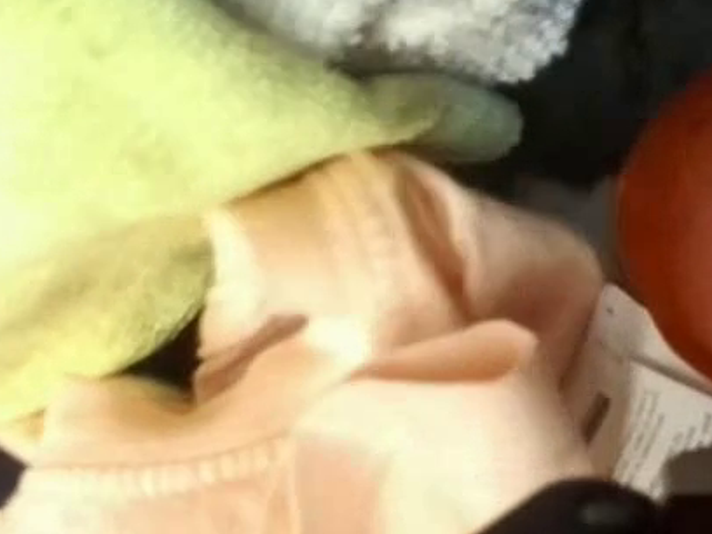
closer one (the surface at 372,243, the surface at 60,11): the surface at 60,11
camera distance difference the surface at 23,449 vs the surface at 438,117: 0.060 meters
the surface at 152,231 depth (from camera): 0.199 meters
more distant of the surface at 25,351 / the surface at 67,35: the surface at 25,351
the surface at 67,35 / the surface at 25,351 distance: 0.093 meters
